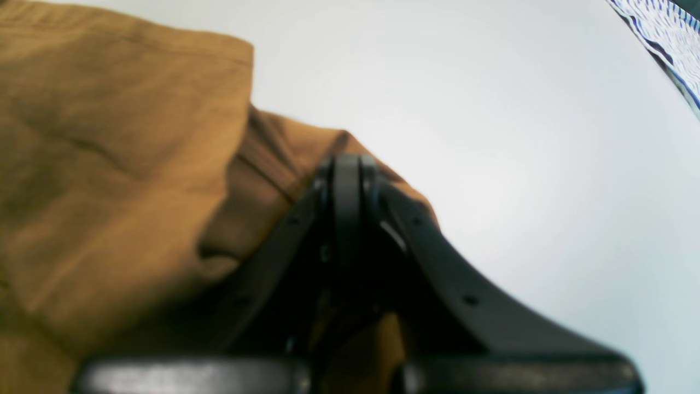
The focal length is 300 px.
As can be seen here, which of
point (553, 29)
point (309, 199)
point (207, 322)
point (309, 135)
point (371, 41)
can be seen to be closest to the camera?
point (207, 322)

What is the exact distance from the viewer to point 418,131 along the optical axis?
15.6cm

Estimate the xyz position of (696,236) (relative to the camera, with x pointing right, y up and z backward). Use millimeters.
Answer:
(214, -24, -181)

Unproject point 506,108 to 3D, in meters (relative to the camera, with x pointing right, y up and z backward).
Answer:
(0.097, 0.055, -0.185)

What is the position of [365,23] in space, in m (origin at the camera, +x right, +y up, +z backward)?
(0.009, 0.108, -0.185)

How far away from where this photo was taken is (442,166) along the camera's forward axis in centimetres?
15.0

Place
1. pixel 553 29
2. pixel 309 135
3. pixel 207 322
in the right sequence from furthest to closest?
pixel 553 29, pixel 309 135, pixel 207 322

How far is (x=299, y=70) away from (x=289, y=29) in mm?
31

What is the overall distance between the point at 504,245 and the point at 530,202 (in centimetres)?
3.4

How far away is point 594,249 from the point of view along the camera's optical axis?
15.3 centimetres

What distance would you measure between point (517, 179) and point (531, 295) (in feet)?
0.20

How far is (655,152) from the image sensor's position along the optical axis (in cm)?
21.0

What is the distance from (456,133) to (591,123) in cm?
11.6

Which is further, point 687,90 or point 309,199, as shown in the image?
point 687,90

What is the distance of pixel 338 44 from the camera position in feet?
0.56

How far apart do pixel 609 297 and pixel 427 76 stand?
148 millimetres

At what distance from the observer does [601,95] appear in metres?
0.22

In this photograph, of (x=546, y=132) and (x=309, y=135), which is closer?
(x=309, y=135)

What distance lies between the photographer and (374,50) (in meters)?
0.18

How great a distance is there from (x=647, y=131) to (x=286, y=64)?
0.865 feet

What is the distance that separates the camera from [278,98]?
0.446ft

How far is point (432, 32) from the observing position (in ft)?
0.66
